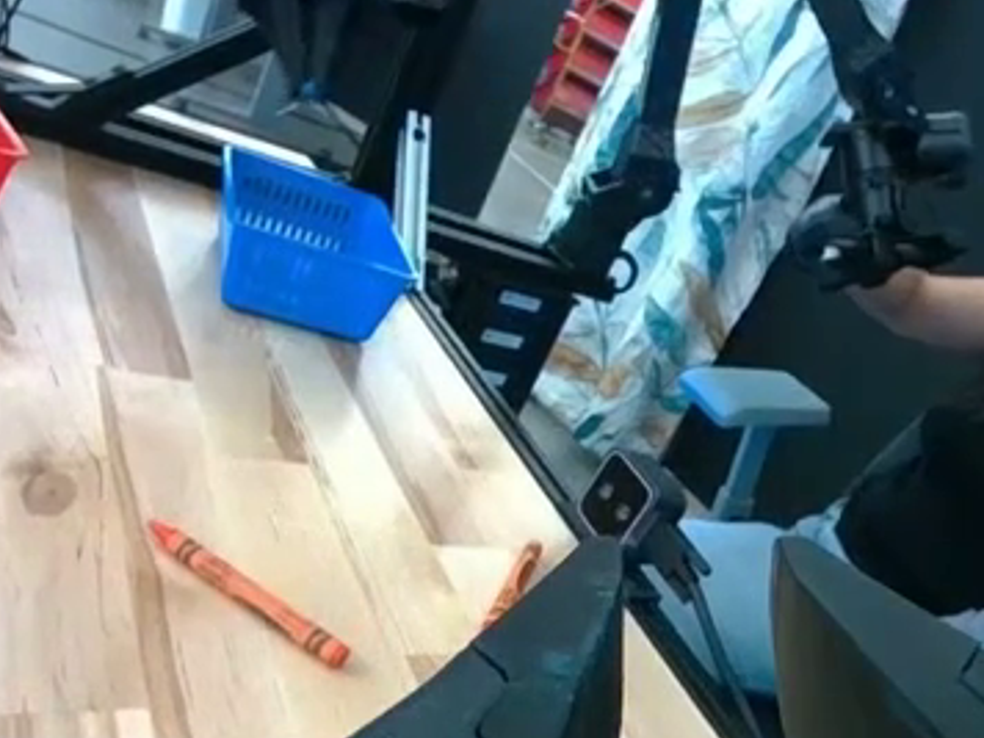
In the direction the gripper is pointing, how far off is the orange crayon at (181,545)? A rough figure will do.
Roughly 8 in.

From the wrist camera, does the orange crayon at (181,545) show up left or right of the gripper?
Left.

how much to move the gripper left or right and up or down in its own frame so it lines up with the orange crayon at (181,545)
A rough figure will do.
7 in to the left / 4 in down.

